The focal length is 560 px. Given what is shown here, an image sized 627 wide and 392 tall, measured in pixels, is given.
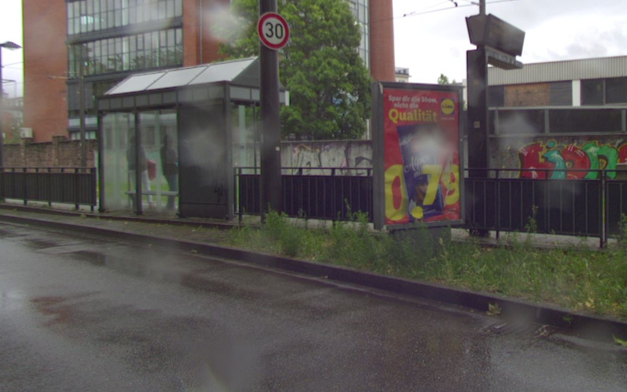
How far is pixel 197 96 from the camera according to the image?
11135mm

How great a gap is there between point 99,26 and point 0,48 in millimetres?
28778

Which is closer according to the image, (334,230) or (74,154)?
(334,230)

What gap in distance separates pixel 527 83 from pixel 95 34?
34247 mm

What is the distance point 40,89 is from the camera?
158 ft

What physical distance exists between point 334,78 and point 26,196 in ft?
61.2

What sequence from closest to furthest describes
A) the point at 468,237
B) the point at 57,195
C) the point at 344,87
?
1. the point at 468,237
2. the point at 57,195
3. the point at 344,87

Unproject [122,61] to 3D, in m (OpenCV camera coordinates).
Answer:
(-13.78, -9.61, 42.87)

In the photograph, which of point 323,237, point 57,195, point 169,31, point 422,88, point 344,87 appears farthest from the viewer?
point 169,31

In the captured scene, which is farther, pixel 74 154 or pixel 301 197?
pixel 74 154

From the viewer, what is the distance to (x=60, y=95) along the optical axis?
46.8 metres

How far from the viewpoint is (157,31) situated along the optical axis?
40183 millimetres

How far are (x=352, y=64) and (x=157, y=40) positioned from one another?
15.8m

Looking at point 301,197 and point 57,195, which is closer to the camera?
point 301,197

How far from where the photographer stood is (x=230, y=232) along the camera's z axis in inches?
398

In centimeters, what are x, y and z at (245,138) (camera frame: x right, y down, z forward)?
(-130, -109, 1117)

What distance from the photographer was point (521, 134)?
54.4 feet

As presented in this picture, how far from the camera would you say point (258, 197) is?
10.1 metres

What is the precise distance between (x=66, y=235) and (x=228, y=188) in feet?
13.3

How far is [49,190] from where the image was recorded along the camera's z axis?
49.8 ft

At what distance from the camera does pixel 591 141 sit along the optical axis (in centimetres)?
1543

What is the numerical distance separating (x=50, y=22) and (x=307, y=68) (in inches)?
1032

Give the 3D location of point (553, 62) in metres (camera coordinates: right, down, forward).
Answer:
(9.97, -5.40, 22.00)
